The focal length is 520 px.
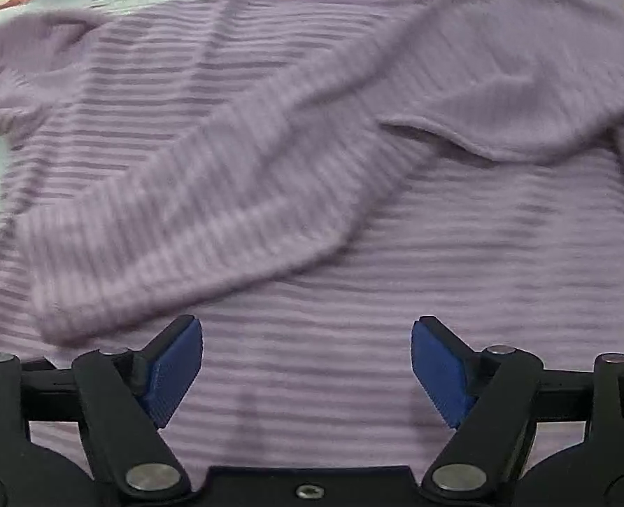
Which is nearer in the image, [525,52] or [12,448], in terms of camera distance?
[12,448]

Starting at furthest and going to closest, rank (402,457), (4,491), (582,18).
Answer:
(582,18), (402,457), (4,491)

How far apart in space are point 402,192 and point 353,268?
5.1cm

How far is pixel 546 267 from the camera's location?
24.7 centimetres

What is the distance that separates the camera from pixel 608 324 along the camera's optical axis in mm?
229

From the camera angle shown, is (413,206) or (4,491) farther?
(413,206)

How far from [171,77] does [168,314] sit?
0.151m

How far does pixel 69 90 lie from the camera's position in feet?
1.072

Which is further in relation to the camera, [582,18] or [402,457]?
[582,18]

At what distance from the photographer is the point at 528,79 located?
0.278 m

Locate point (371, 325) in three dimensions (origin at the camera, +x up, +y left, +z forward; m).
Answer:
(-0.034, -0.027, 0.242)

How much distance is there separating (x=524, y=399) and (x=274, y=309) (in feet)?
0.582

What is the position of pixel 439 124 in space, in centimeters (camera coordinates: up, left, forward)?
(6.9, -6.9, 26.9)

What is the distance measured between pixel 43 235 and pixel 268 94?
5.91 inches

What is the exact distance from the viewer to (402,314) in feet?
0.797

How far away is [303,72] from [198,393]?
7.21 inches

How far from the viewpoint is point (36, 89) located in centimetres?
33.0

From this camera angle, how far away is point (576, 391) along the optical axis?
0.083 metres

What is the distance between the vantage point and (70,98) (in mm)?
318

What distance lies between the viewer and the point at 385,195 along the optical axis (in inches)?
10.56

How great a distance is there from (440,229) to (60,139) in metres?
0.242

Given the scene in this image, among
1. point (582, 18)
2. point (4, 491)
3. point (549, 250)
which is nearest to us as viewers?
point (4, 491)

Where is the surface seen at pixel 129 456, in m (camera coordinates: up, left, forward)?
(-0.027, 0.024, 0.063)
